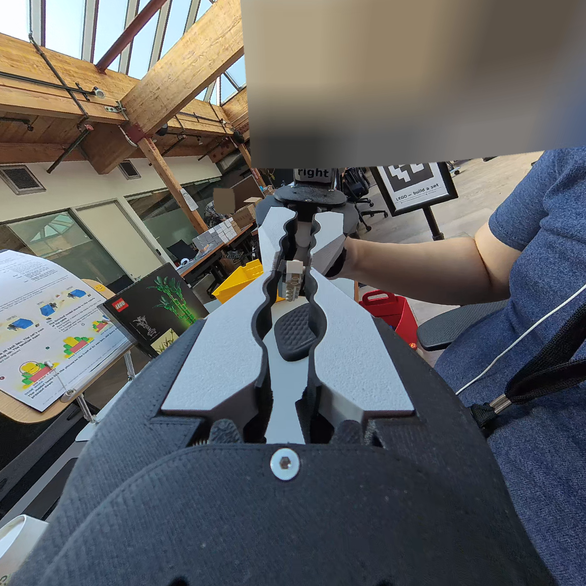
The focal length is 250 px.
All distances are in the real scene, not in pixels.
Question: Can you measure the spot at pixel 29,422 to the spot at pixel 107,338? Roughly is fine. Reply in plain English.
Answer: 0.22 meters

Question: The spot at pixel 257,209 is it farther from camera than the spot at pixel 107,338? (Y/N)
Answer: N

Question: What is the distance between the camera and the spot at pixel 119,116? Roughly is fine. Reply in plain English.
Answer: Somewhere near 4.10 meters.

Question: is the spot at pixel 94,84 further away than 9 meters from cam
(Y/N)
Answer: N

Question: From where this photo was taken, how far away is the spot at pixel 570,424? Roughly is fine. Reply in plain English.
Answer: Estimated at 0.15 meters.

